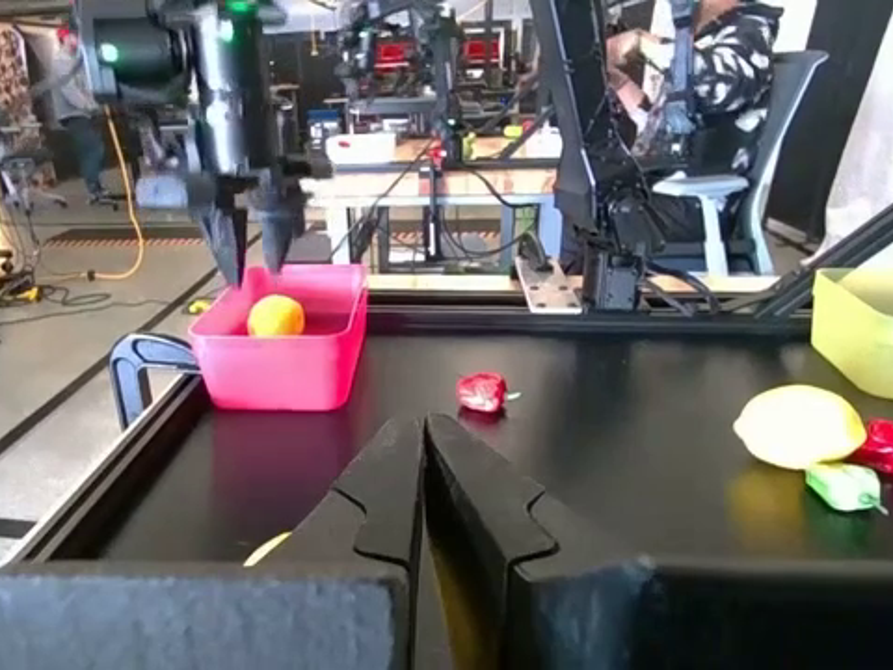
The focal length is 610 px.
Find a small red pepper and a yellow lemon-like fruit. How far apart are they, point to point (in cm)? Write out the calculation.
Small red pepper: at (890, 453), depth ≈ 36.5 cm
Yellow lemon-like fruit: at (799, 427), depth ≈ 36.8 cm
Difference in the image plane ≈ 5.6 cm
Depth difference = 36.8 − 36.5 = 0.3 cm
Straight-line distance = √(difference in the image plane² + depth difference²) = √(5.6² + 0.3²) = 5.6 cm
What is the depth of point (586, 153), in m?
0.527
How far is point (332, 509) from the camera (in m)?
0.068
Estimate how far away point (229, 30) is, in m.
0.432
